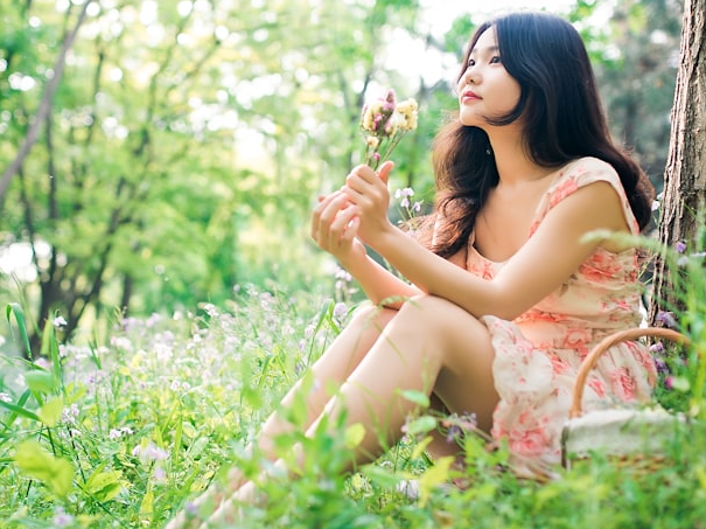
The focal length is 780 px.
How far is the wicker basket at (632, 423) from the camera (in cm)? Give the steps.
Opposite edges: (624, 330), (624, 457)
Actual size ≈ 22.7 cm
Size in the image = 457 - 330 = 127 px
Distance = focal length × actual size / size in the image = 780 × 22.7 / 127 = 139.4 cm
